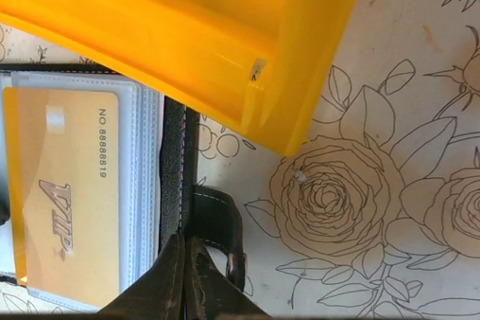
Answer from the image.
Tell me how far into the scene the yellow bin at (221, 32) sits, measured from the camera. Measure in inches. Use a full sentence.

The distance between the lens and the yellow bin at (221, 32) is 3.6 in.

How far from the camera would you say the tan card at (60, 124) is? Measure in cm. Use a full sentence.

The range from the camera to the tan card at (60, 124) is 15.6 cm.

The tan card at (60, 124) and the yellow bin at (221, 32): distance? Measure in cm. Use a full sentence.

As the crow flies, the tan card at (60, 124) to the yellow bin at (221, 32) is 8.7 cm.

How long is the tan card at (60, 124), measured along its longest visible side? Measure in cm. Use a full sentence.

The longest measurement of the tan card at (60, 124) is around 8.6 cm.

